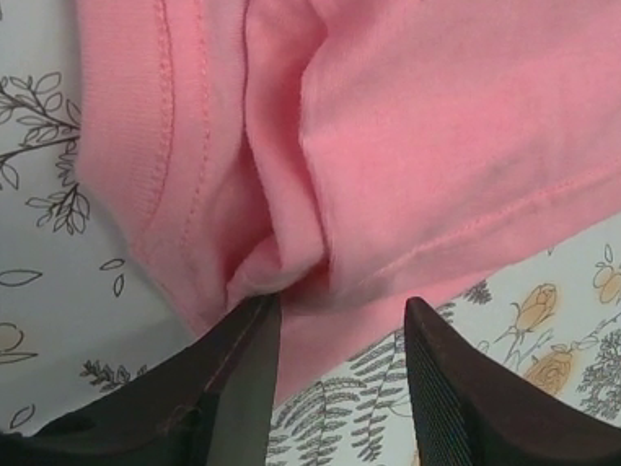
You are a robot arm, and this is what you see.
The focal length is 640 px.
I'd like the distance from the camera to the surface at (158,142).
A. 2.0 in B. 7.0 in C. 3.0 in D. 4.6 in
D

Between the surface at (506,168) and the surface at (326,139), how far is it?
A. 1.9 in B. 1.0 in
A

Depth estimate for the surface at (349,193), please.
A. 4.8 in B. 2.3 in
A

what is distance between the surface at (545,264) and the surface at (349,193)
A. 2.5 in B. 4.2 in
B

Based on this photo, what's the distance between the surface at (158,142) and the surface at (178,201) (inches)?
0.5 in

